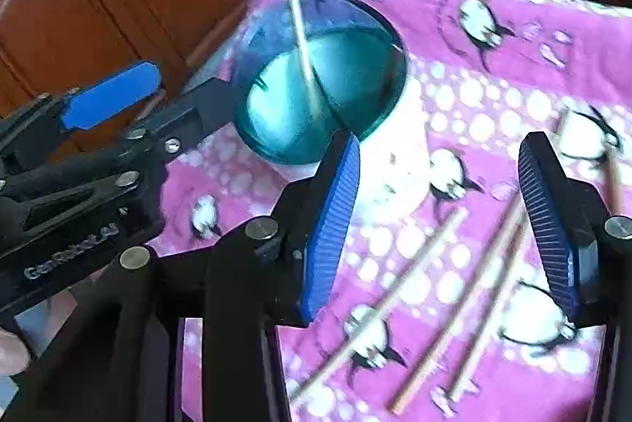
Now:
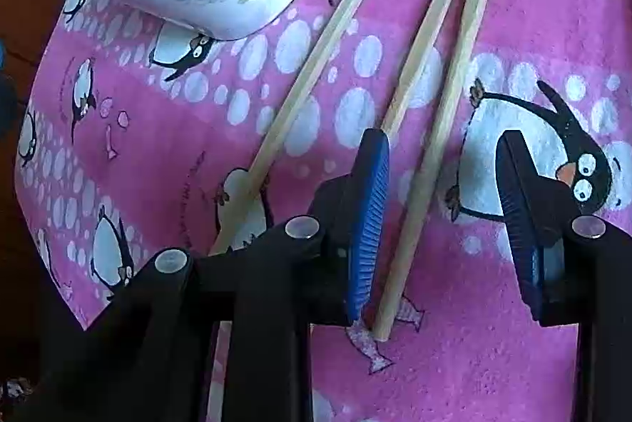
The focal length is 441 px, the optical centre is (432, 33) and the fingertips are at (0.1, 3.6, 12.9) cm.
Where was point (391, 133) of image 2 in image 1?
[472, 299]
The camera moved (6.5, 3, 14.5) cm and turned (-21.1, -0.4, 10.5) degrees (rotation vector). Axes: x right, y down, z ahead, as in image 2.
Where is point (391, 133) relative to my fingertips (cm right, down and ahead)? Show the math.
In image 1: (472, 299)
Lens distortion: too large to triangulate
Estimated depth ≈ 15.1 cm
Right of the camera = (x − centre x) × depth ÷ focal length = (391 − 432) × 15.1 ÷ 441 = -1.4 cm
Down from the camera = (y − centre y) × depth ÷ focal length = (133 − 33) × 15.1 ÷ 441 = 3.4 cm
Offset = (right, down, depth) − fingertips = (-1.4, 3.4, 15.1) − (0.1, 3.6, 12.9) = (-1.5, -0.2, 2.2) cm
Would closing now pinch that exact spot? no
